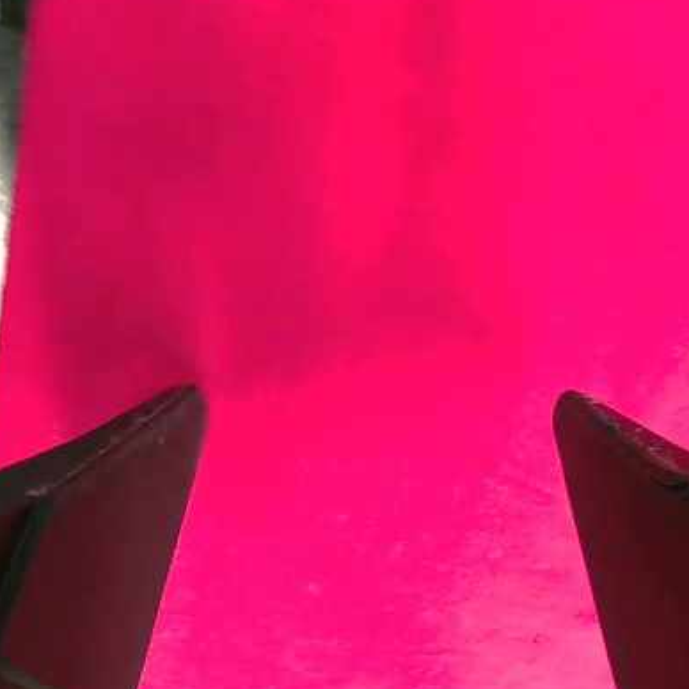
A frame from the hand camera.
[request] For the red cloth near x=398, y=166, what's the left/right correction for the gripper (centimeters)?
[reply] right 0.5 centimeters
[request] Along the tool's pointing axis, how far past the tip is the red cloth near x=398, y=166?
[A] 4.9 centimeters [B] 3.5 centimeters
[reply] B
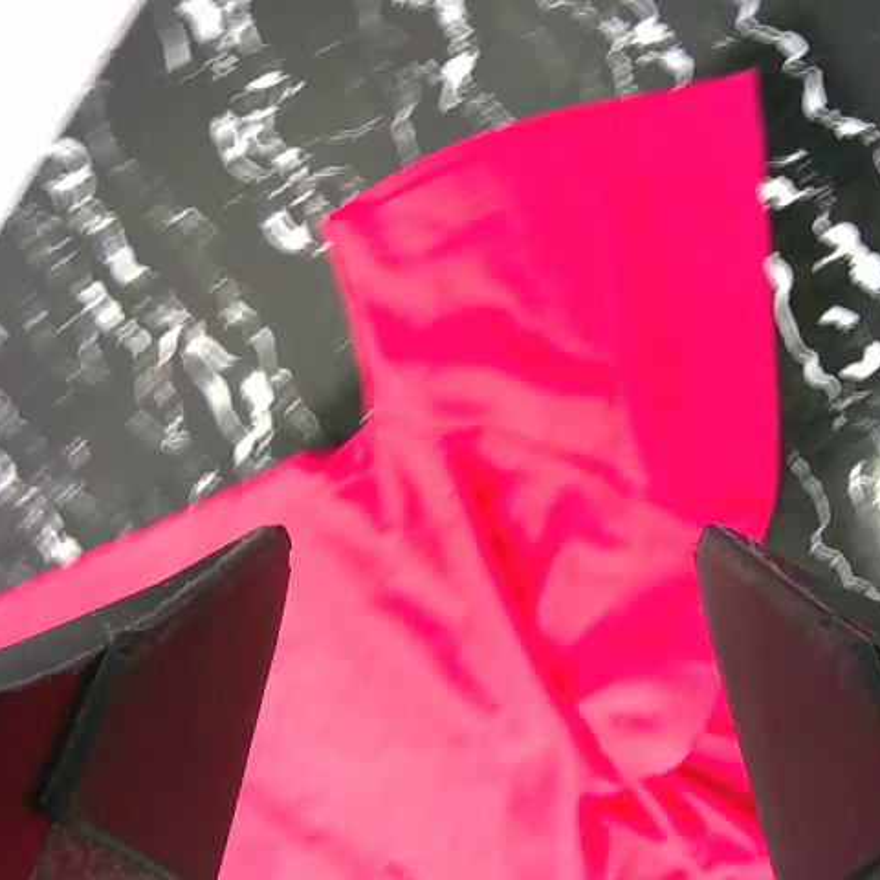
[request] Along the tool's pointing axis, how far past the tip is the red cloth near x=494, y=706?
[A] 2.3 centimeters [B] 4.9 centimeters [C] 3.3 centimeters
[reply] B
